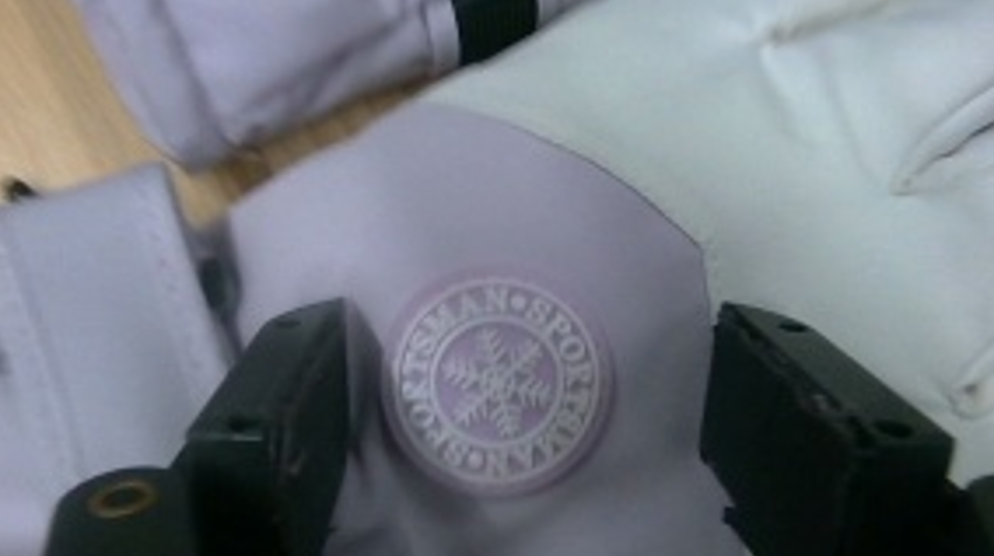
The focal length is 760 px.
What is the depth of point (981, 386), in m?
0.117
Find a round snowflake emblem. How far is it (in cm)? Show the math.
Position in the image: (502, 386)
Endpoints: (393, 384), (603, 384)
Apparent size = 603 - 393 = 210 px
Physical size ≈ 2.6 cm
Depth = focal length · physical size / apparent size = 760 · 2.6 / 210 = 9.4 cm
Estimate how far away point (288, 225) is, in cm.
9.8
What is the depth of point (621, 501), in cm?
9.5
